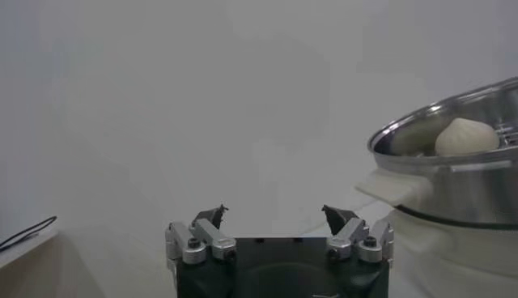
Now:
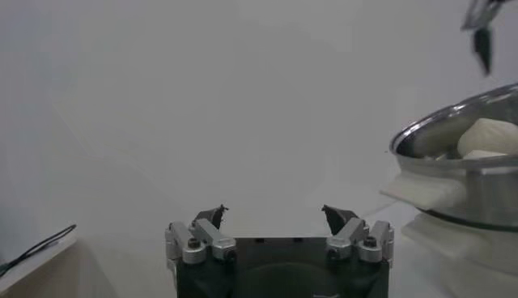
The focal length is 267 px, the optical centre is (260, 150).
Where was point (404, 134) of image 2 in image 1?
[383, 132]
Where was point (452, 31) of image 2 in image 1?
[436, 33]
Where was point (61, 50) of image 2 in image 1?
[43, 38]
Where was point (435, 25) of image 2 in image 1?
[420, 26]
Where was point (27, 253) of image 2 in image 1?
[4, 245]
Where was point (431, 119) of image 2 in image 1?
[410, 118]
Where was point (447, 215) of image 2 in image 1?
[416, 212]
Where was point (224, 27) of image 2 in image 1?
[211, 21]
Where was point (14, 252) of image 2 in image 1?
out of view
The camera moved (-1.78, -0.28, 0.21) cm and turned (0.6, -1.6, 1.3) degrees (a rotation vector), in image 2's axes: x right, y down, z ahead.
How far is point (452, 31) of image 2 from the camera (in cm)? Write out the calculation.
Match in image 1: (436, 33)
Lens distortion: small
Corrected for the turn = (436, 33) rotated by (-0.6, 1.6, -1.3) degrees = (443, 30)
Disparity in x = 443 − 452 = -9 px, too small to triangulate
Depth by eye ≈ 61.8 cm
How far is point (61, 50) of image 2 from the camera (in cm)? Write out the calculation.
Match in image 1: (43, 38)
Lens distortion: small
Corrected for the turn = (43, 38) rotated by (-0.6, 1.6, -1.3) degrees = (54, 48)
Disparity in x = 54 − 61 = -7 px, too small to triangulate
Depth by eye ≈ 55.3 cm
